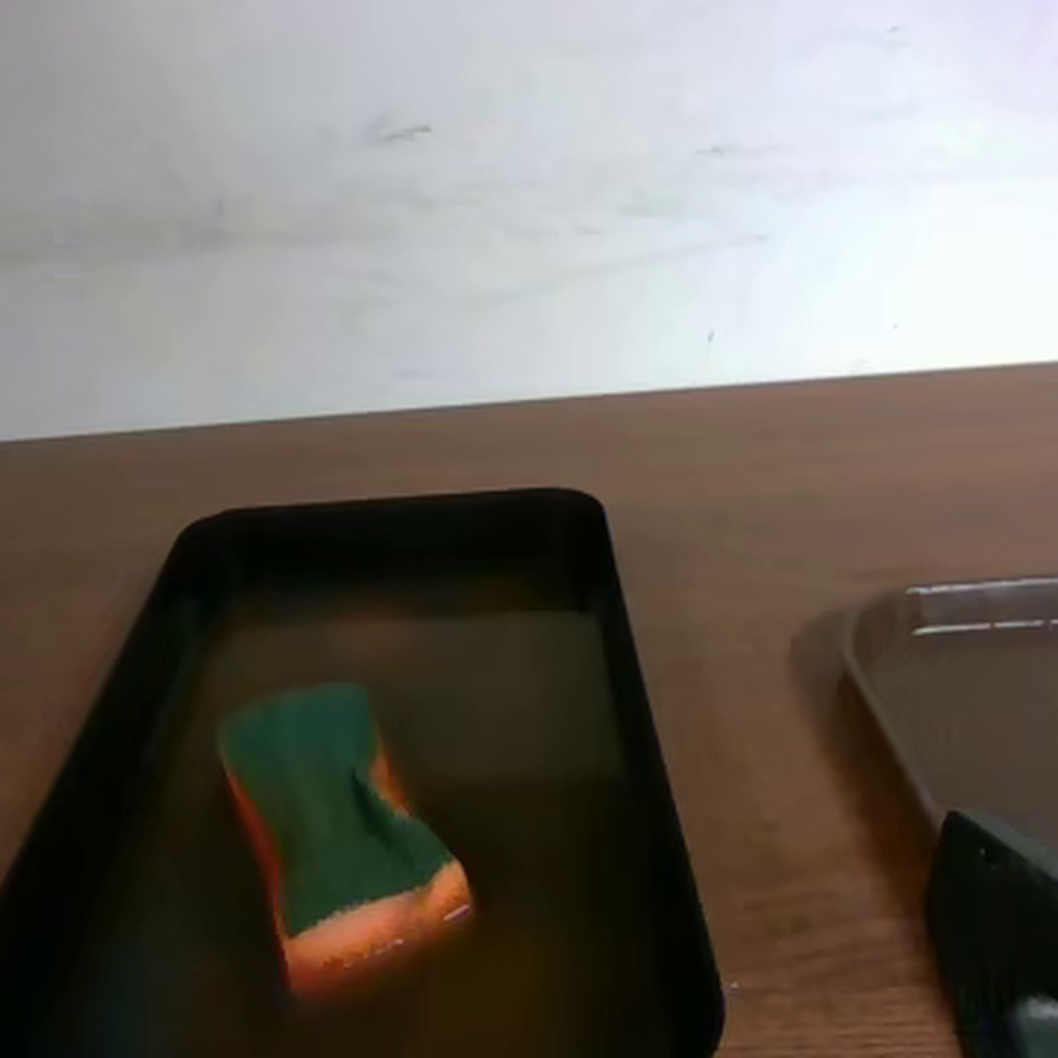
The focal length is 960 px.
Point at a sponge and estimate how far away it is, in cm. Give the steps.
Position in the image: (365, 883)
Endpoints: (256, 857), (407, 807)
Span in the image = sqrt((407 - 256)**2 + (857 - 807)**2) = 159 px
Actual span ~ 4.9 cm
Distance = focal length * actual span / span in the image = 960 * 4.9 / 159 = 29.6 cm
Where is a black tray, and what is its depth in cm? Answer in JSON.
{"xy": [445, 601], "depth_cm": 42.9}
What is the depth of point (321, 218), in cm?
57.2
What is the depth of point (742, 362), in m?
0.62
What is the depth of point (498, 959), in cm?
27.1
